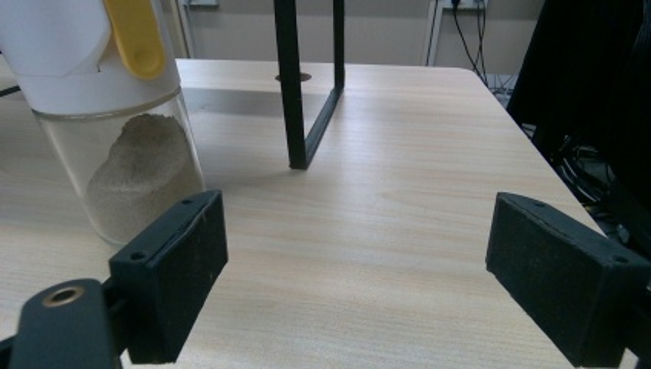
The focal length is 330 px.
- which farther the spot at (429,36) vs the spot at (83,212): spot at (429,36)
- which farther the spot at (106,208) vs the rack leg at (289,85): rack leg at (289,85)
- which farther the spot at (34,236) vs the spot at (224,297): spot at (34,236)
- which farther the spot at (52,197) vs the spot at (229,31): spot at (229,31)
